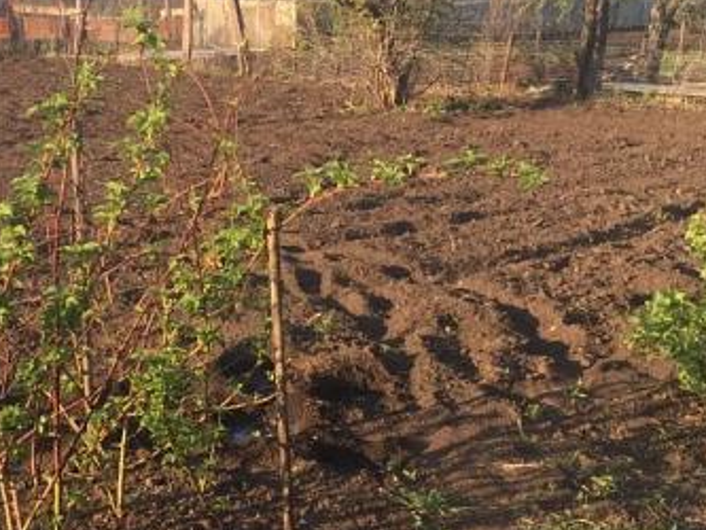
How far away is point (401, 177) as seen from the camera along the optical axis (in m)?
3.41

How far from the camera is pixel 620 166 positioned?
35.0 ft

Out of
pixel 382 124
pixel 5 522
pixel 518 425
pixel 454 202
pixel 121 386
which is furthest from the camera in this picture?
pixel 382 124

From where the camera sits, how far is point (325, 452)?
4.59 meters

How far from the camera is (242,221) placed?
12.2 ft

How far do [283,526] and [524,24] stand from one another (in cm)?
1392

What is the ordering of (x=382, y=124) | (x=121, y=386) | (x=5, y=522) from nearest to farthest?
(x=5, y=522)
(x=121, y=386)
(x=382, y=124)

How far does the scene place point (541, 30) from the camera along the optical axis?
1735cm

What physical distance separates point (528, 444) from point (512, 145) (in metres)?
7.61

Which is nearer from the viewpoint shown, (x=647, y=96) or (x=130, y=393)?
(x=130, y=393)

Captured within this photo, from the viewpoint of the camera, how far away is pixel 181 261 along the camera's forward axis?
3674 mm

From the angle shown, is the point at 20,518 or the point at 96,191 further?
the point at 96,191

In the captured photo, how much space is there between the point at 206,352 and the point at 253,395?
1.20 m

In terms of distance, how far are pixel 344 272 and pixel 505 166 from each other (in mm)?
3370

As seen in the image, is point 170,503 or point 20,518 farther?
point 170,503

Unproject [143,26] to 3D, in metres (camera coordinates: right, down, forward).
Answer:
(-0.59, -0.67, 3.52)

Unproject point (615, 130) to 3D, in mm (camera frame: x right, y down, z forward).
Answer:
(2601, -1346, 13102)

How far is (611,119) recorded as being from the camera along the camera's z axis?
46.2 feet

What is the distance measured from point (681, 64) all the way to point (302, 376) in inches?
521

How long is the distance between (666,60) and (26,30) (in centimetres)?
1386

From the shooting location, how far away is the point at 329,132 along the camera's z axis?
12929 millimetres

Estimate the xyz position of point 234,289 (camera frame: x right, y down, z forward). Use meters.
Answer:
(-0.35, 0.07, 3.74)

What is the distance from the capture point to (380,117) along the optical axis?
14222mm
